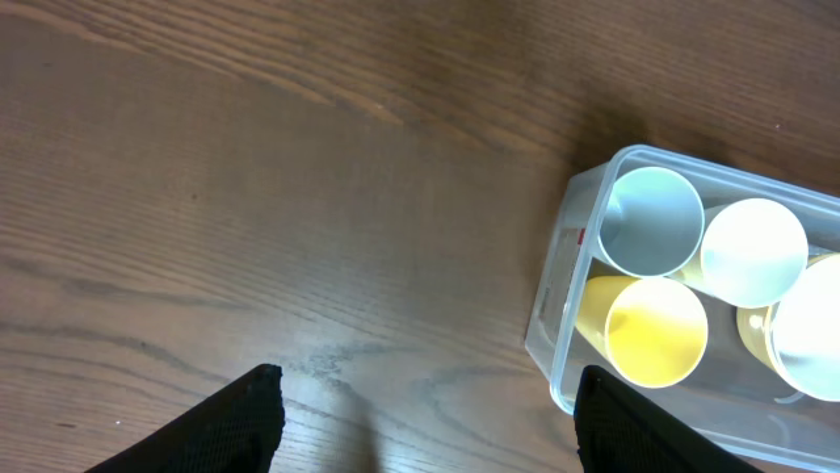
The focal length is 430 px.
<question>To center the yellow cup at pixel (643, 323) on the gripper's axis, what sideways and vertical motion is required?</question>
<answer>right by 16.8 centimetres, then down by 12.9 centimetres</answer>
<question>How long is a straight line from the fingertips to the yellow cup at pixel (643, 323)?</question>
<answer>28.5 centimetres</answer>
